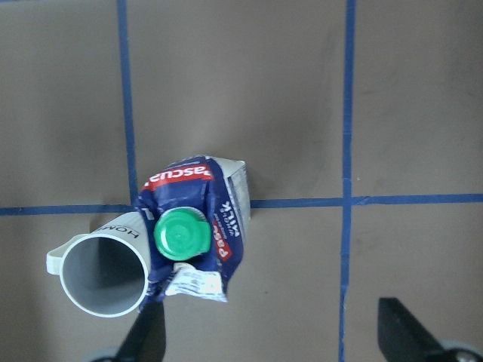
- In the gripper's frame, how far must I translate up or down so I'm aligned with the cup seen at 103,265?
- down by 5.9 centimetres
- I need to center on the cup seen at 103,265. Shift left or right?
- left
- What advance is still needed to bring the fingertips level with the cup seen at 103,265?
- 22.9 centimetres
